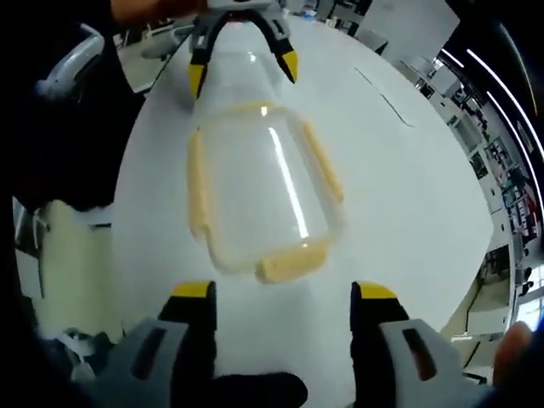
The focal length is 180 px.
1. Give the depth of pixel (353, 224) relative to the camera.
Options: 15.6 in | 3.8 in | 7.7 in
7.7 in
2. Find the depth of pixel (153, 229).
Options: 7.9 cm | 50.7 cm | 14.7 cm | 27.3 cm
14.7 cm
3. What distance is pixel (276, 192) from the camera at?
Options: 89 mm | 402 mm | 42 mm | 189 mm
189 mm
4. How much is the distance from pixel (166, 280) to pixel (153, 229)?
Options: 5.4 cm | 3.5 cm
5.4 cm
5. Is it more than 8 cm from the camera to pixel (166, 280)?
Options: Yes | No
Yes
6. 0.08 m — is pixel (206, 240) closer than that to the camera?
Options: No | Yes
No
